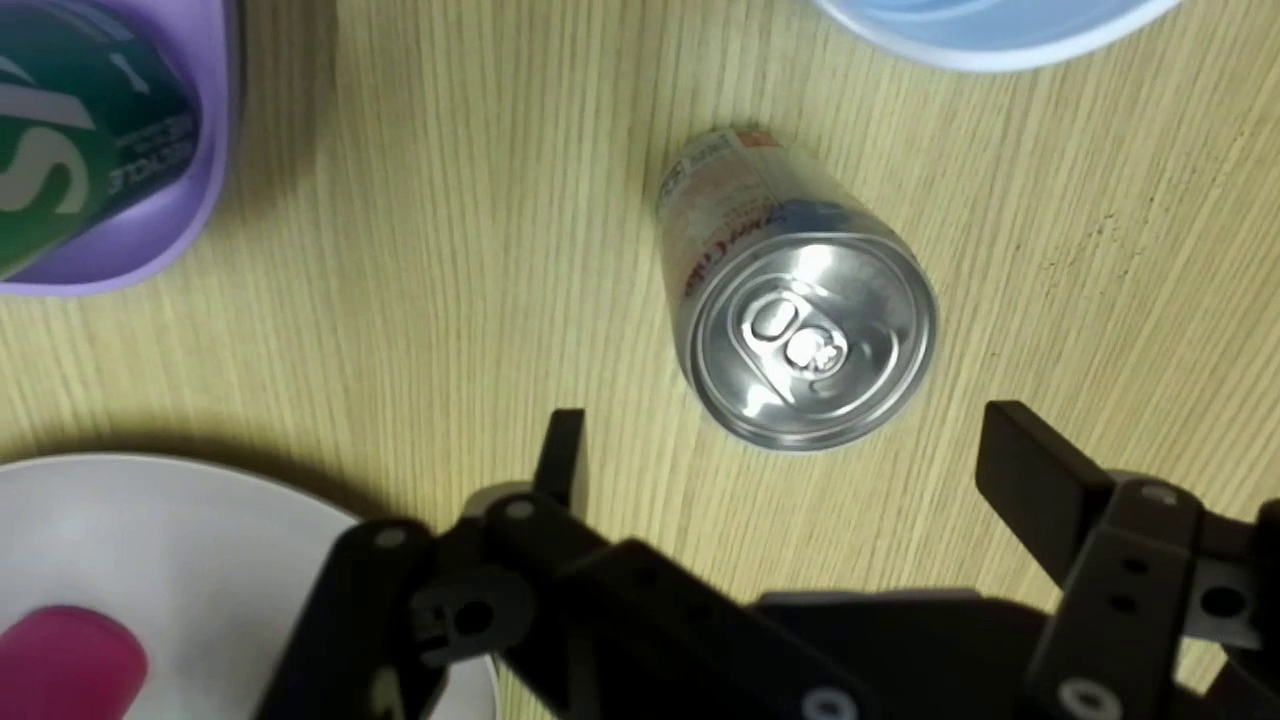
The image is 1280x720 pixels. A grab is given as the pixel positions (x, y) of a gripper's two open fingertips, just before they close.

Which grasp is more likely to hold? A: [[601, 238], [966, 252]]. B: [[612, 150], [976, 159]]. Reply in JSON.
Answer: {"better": "A", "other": "slips"}

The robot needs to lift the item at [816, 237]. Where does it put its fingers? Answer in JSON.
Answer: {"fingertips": [[647, 362], [927, 214]]}

